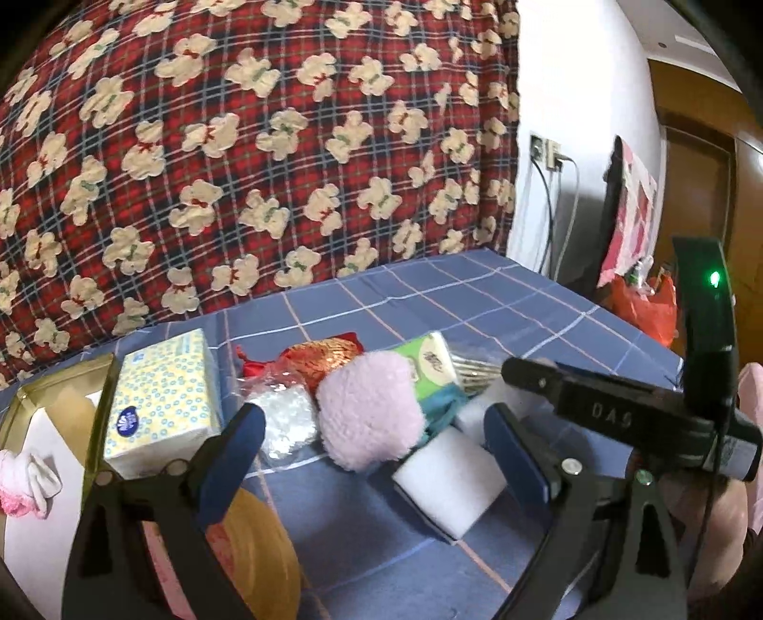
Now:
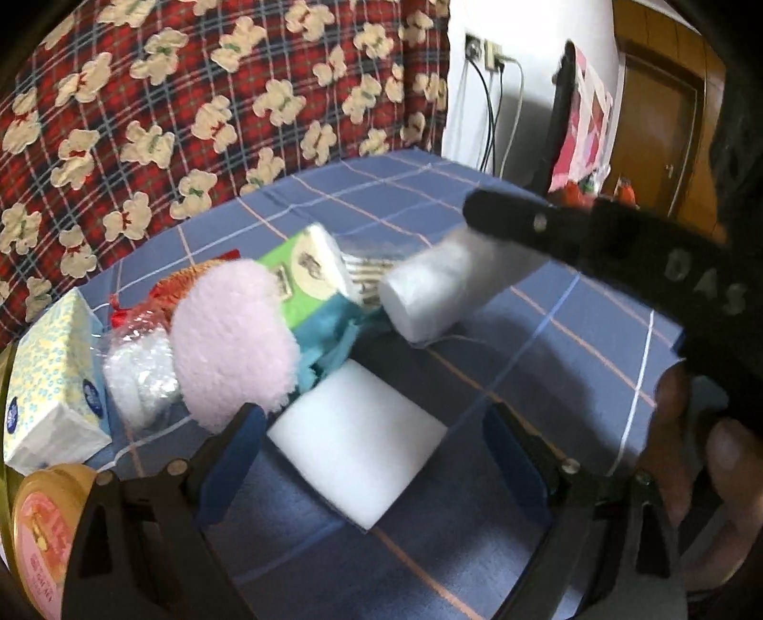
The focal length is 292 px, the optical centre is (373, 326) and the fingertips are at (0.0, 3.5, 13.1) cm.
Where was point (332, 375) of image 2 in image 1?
[438, 436]
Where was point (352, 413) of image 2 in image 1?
[452, 461]
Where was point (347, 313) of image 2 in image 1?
[455, 396]
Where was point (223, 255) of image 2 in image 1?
[344, 335]
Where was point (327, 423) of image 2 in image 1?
[439, 466]
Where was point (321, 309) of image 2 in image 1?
[438, 392]
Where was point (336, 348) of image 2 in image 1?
[443, 418]
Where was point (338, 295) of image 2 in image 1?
[452, 384]
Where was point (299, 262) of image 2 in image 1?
[425, 357]
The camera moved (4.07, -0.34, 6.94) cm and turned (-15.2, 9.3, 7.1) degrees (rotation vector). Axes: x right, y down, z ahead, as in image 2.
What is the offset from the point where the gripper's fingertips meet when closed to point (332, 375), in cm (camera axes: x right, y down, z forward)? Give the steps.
Same point in image 1: (438, 436)
Lens distortion: too large to triangulate
Depth ≈ 12.7 cm
Right of the camera = (x - centre x) * depth / focal length = (332 - 373) * 12.7 / 292 = -1.8 cm
Down from the camera = (y - centre y) * depth / focal length = (375 - 326) * 12.7 / 292 = 2.1 cm
Offset = (right, down, depth) - fingertips = (-1.8, 2.1, 12.7) - (0.0, 3.5, 13.1) = (-1.8, -1.4, -0.4) cm
Would the fingertips close on that exact spot? maybe
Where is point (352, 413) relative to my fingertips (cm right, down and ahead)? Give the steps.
Same point in image 1: (452, 461)
Lens distortion: too large to triangulate
Depth ≈ 11.4 cm
Right of the camera = (x - centre x) * depth / focal length = (352 - 373) * 11.4 / 292 = -0.8 cm
Down from the camera = (y - centre y) * depth / focal length = (413 - 326) * 11.4 / 292 = 3.4 cm
Offset = (right, down, depth) - fingertips = (-0.8, 3.4, 11.4) - (0.0, 3.5, 13.1) = (-0.8, -0.1, -1.7) cm
Would the fingertips close on that exact spot? yes
